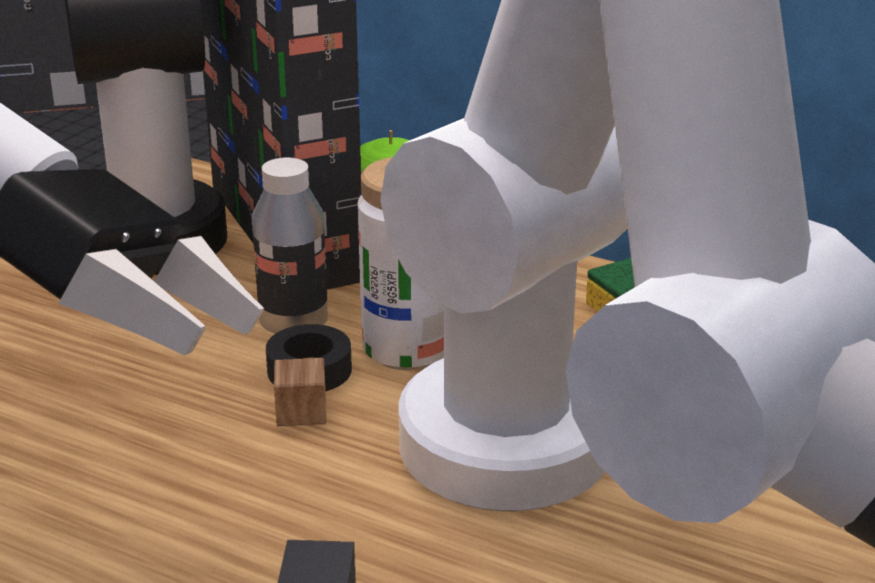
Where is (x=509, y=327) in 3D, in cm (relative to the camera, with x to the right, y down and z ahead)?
(3.8, 1.9, 75.4)

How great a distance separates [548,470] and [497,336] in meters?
0.080

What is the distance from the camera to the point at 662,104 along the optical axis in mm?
565

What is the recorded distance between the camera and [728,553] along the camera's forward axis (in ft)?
2.479

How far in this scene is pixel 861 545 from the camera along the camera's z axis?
761mm

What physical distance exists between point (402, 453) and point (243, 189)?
32.2cm

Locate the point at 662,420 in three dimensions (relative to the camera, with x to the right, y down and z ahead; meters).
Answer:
(0.089, 0.051, 0.556)

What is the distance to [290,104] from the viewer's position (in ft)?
3.045

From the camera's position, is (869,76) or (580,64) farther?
(869,76)

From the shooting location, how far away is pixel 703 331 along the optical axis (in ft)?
1.720

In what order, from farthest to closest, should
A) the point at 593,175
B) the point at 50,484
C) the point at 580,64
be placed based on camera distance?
the point at 50,484 > the point at 593,175 > the point at 580,64

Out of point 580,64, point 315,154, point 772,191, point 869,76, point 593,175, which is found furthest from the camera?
point 869,76

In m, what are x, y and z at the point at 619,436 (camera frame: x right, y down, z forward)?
(0.074, 0.059, 0.576)

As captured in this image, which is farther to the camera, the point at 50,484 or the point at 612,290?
the point at 612,290

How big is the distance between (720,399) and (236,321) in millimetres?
273

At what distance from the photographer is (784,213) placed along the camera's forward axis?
0.562 meters

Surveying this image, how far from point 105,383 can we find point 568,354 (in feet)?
1.012

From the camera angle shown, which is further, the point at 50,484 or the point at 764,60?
the point at 50,484

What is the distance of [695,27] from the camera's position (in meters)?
0.560

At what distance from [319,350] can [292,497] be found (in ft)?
0.487

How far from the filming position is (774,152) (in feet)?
1.847

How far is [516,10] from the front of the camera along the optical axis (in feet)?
2.167

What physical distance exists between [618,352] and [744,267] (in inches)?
2.34
